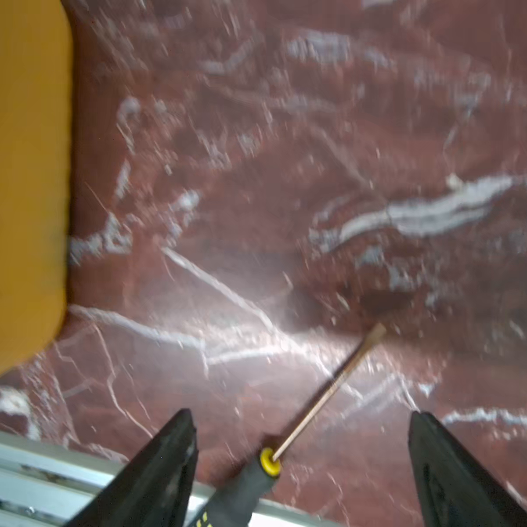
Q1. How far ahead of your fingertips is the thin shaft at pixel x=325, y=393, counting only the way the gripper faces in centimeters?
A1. 6.2 cm ahead.

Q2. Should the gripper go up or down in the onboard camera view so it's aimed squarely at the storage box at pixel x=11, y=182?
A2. Shift up.

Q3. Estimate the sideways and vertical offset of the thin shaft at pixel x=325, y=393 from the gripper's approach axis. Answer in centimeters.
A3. Move 1.3 cm right and 5.8 cm down.

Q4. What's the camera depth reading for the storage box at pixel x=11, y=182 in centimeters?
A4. Maybe 14.4 cm.

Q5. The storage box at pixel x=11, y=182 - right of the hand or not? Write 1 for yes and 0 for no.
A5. 0

